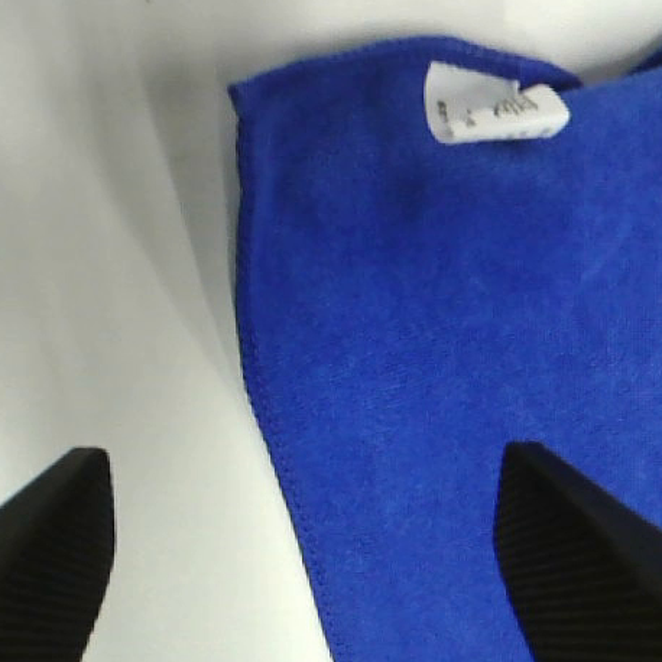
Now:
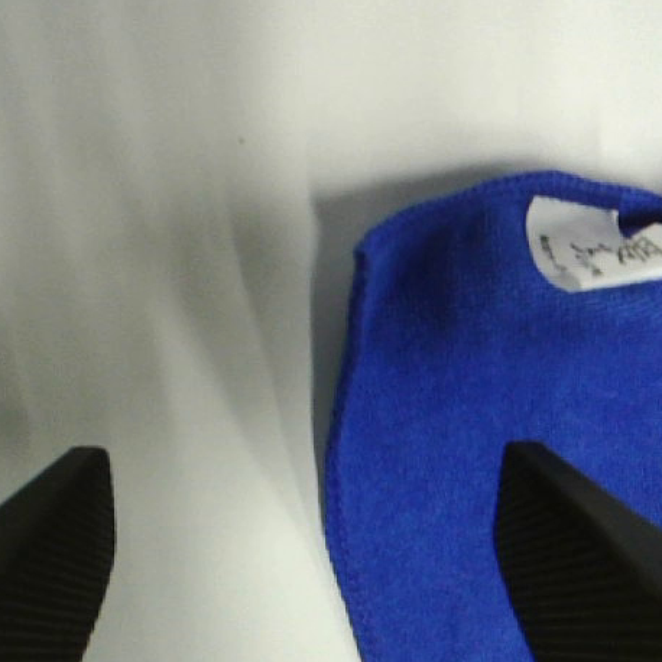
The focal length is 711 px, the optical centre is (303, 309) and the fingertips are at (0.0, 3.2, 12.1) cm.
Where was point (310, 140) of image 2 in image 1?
[214, 0]
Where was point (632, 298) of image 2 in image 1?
[519, 159]
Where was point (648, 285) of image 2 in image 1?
[530, 143]
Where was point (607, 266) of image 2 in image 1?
[482, 119]
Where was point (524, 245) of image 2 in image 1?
[421, 109]
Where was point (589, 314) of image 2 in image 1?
[478, 174]
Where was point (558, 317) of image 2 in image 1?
[449, 176]
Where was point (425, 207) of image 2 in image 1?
[315, 62]
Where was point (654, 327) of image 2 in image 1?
[541, 187]
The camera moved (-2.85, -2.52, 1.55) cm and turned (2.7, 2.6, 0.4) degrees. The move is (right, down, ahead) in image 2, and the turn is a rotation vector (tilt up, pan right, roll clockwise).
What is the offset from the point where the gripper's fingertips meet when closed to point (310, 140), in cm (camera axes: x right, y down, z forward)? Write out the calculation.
Match in image 1: (214, 0)
Lens distortion: small
With the camera's turn undone = (214, 0) rotated by (-2.7, -2.6, -0.4) degrees = (181, 38)
Disparity in x = 181 - 310 = -129 px
Pixels from centre = 181 - 303 = -122 px
Depth = (focal length · move right - pixels from centre · move ahead) / disparity = (711 · (-2.85) - (-122) · 1.55) / (-129) = (-2026.35 - (-189.1)) / (-129) = -1837.25 / (-129) = 14.2 cm
Right of the camera = (x - centre x) · depth / focal length = (310 - 303) · 14.2 / 711 = 0.1 cm
Down from the camera = (y - centre y) · depth / focal length = (140 - 309) · 14.2 / 711 = -3.4 cm
Offset = (right, down, depth) - fingertips = (0.1, -3.4, 14.2) - (0.0, 3.2, 12.1) = (0.1, -6.6, 2.1) cm
Would the fingertips close on that exact spot? no
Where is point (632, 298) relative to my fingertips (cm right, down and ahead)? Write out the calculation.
Match in image 1: (519, 159)
Lens distortion: small
With the camera's turn undone = (519, 159) rotated by (-2.7, -2.6, -0.4) degrees = (482, 194)
Disparity in x = 482 - 632 = -150 px
Pixels from centre = 482 - 303 = 179 px
Depth = (focal length · move right - pixels from centre · move ahead) / disparity = (711 · (-2.85) - 179 · 1.55) / (-150) = (-2026.35 - 277.45) / (-150) = -2303.8 / (-150) = 15.4 cm
Right of the camera = (x - centre x) · depth / focal length = (632 - 303) · 15.4 / 711 = 7.1 cm
Down from the camera = (y - centre y) · depth / focal length = (298 - 309) · 15.4 / 711 = -0.2 cm
Offset = (right, down, depth) - fingertips = (7.1, -0.2, 15.4) - (0.0, 3.2, 12.1) = (7.1, -3.4, 3.3) cm
Would the fingertips close on that exact spot? no
